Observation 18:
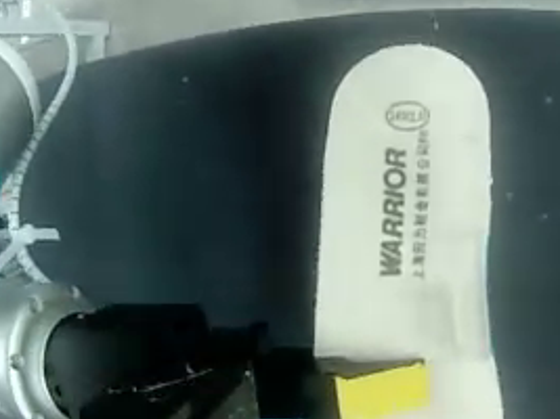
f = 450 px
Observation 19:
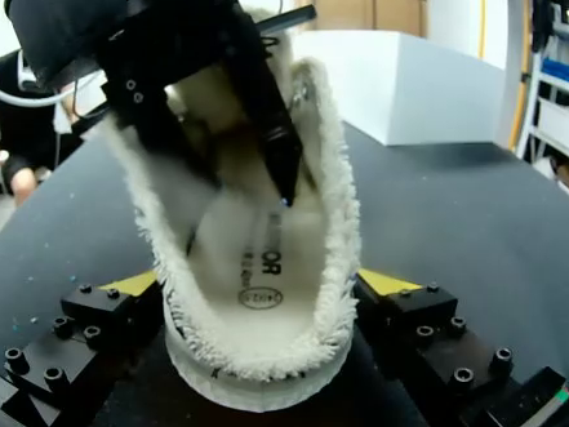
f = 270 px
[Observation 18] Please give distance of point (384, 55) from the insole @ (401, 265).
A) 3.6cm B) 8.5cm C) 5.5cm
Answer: B)
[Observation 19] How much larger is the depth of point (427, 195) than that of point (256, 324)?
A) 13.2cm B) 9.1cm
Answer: A)
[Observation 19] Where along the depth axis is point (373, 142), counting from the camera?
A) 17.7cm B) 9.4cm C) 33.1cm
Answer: C)
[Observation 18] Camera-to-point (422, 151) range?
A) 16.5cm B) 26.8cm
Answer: A)
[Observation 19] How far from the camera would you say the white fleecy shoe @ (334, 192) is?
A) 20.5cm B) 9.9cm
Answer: B)
